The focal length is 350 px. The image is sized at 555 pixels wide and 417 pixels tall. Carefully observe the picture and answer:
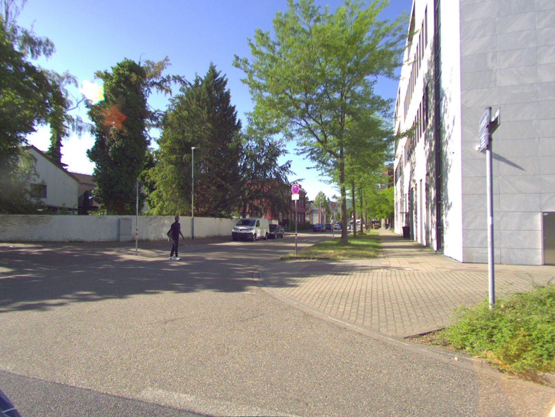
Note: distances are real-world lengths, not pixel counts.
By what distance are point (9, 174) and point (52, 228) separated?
5.15 metres

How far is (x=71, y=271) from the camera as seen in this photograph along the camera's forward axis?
421 inches

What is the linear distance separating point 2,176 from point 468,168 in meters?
24.6

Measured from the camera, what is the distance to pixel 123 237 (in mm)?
21108

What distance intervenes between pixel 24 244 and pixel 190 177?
13474 millimetres

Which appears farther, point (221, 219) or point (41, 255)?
point (221, 219)

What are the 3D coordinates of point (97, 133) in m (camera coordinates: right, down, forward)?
(-11.95, -4.86, 22.28)

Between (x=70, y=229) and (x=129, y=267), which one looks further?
(x=70, y=229)

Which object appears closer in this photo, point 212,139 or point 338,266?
point 338,266

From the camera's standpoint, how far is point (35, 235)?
18993 mm

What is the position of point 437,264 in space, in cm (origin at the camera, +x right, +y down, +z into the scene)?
(532, 180, 1194)

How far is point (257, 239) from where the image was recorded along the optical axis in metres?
29.0

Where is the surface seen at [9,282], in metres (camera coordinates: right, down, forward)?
(-6.77, 1.81, 8.31)

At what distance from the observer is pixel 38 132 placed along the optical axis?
13.7m

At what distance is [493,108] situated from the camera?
416 cm

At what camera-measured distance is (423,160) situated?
22.8m

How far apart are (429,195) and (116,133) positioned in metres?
19.7

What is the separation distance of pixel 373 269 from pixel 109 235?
16.6m

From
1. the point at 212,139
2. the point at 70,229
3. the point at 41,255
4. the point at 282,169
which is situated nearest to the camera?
the point at 41,255

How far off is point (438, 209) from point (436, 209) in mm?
213

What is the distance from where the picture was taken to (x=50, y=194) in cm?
3388

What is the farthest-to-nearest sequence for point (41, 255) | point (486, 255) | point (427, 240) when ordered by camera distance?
point (427, 240)
point (41, 255)
point (486, 255)

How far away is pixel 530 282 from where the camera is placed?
7953mm
